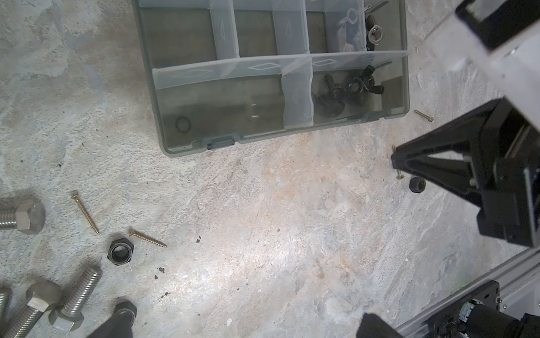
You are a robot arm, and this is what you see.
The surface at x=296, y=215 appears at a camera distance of 12.4 inches.
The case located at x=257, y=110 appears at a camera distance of 11.2 inches.
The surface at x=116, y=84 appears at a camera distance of 8.6 inches.
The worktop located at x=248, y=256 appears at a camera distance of 11.3 inches.
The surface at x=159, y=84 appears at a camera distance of 8.3 inches.
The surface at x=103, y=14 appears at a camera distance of 8.4 inches.
